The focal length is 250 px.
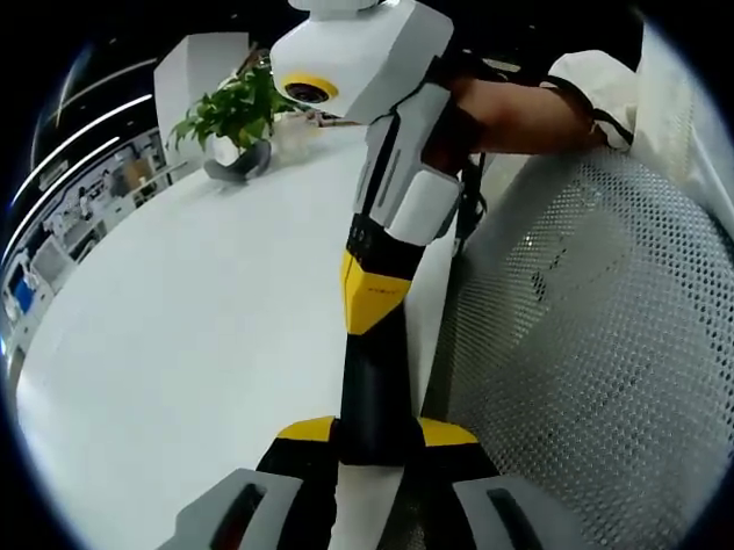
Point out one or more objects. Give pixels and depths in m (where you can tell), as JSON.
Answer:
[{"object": "plant", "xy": [234, 111], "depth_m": 0.433}, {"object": "table", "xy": [204, 334], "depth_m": 0.173}, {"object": "mesh chair", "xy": [599, 334]}]

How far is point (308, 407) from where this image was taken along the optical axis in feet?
0.420

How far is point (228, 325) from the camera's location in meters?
0.180

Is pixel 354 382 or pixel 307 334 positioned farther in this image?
pixel 307 334

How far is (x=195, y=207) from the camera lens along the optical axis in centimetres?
43.2

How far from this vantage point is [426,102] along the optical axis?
78mm

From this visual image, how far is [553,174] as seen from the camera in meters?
0.126

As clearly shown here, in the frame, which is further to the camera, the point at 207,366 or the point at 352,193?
the point at 352,193

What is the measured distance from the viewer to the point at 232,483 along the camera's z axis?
4.5 centimetres

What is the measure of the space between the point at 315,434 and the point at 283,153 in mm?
623

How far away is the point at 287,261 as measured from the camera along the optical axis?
24.0 cm

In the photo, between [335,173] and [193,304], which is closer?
[193,304]

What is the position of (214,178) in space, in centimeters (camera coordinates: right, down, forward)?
(-33.5, -21.9, 43.3)

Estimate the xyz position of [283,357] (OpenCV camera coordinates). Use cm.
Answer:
(-5.8, 5.6, 15.6)

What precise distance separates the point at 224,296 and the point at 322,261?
10.3cm

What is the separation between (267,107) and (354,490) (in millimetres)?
682

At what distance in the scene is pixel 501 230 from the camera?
0.173 m

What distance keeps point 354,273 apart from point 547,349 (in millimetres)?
109
